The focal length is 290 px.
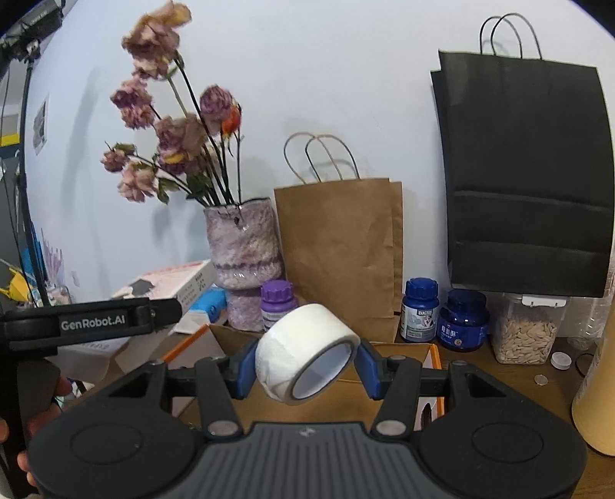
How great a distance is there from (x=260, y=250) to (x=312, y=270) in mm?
94

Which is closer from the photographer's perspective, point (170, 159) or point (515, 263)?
point (515, 263)

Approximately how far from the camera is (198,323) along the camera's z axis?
514 millimetres

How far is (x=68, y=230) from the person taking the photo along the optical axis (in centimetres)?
103.9

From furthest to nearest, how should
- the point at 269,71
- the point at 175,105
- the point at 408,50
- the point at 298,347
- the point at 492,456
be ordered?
the point at 175,105, the point at 269,71, the point at 408,50, the point at 298,347, the point at 492,456

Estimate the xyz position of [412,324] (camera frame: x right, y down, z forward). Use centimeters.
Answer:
(16.6, 7.5, 43.1)

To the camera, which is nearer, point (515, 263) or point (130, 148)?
point (515, 263)

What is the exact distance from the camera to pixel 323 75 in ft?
1.346

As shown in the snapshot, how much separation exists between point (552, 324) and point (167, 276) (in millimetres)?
493

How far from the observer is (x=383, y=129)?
0.411 m

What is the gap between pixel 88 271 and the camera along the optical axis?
1.034 m

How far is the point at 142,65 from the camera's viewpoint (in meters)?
0.300

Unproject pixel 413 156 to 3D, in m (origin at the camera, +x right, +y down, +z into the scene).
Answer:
(0.168, -0.194, 0.409)

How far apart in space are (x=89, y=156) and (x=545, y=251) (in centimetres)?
132.8

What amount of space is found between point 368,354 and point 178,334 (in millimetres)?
515

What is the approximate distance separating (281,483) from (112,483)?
0.031 metres

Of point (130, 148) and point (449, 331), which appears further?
point (130, 148)

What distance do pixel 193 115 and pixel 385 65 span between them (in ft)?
1.039

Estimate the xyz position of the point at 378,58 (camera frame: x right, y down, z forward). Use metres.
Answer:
(0.117, -0.367, 0.363)

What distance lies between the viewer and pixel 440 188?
408mm

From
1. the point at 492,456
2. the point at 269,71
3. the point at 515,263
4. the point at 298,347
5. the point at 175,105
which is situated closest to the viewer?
the point at 492,456

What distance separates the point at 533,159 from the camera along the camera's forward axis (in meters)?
0.248

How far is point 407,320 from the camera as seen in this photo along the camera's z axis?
437mm
